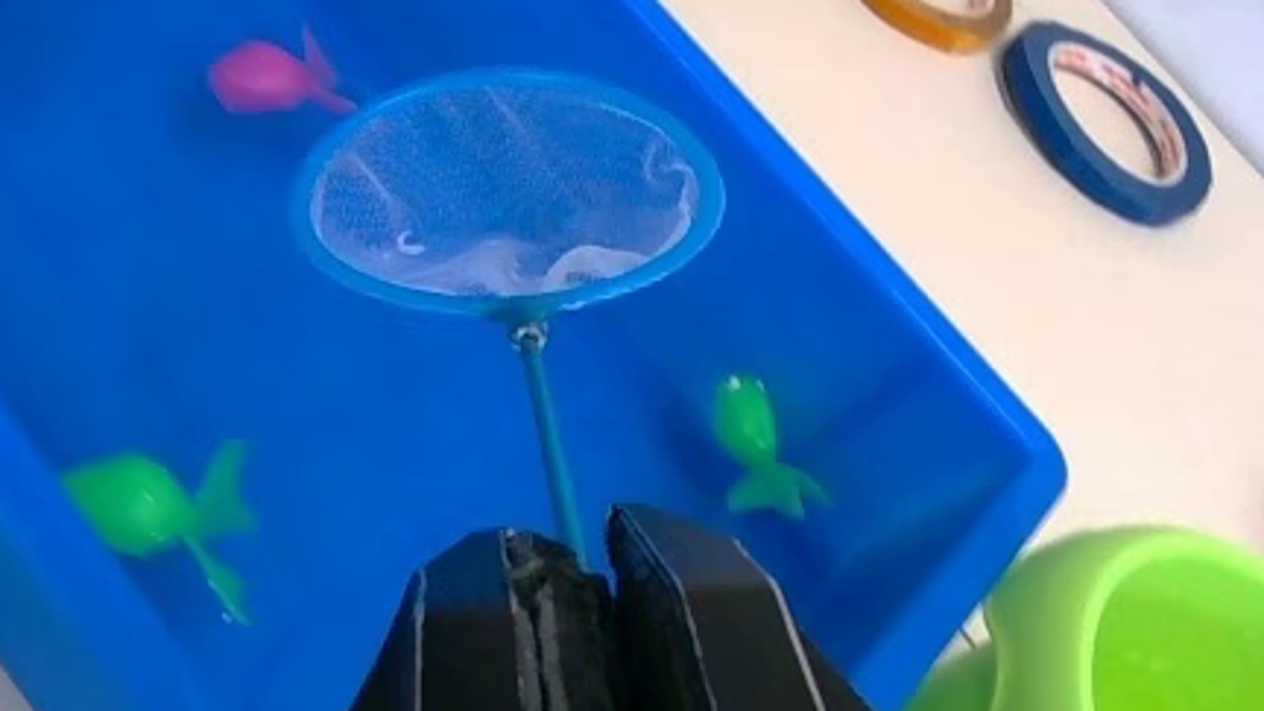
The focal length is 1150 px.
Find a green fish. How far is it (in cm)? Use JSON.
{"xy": [750, 437], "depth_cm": 28.7}
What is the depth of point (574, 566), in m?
0.082
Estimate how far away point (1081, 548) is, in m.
0.230
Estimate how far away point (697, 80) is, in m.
0.267
